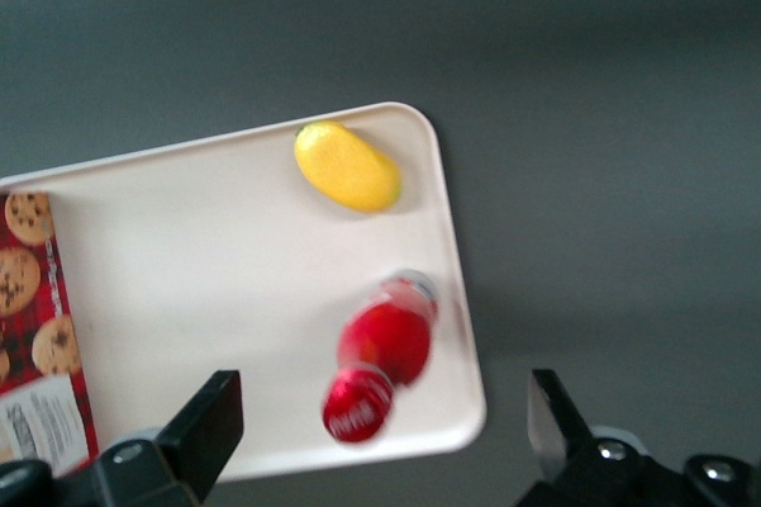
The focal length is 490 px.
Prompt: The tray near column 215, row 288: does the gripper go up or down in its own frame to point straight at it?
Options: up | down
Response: down

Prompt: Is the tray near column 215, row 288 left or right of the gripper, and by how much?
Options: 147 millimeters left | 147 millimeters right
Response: 147 millimeters left

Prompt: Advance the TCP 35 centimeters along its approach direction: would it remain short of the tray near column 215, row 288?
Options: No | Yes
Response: No

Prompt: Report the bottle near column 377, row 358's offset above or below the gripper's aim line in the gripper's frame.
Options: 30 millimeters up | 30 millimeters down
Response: 30 millimeters down

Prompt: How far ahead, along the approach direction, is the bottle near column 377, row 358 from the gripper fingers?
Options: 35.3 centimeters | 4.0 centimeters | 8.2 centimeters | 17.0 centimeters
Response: 8.2 centimeters

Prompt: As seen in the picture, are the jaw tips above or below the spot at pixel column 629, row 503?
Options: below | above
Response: above

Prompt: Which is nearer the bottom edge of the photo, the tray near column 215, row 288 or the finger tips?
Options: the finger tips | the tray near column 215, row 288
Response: the finger tips

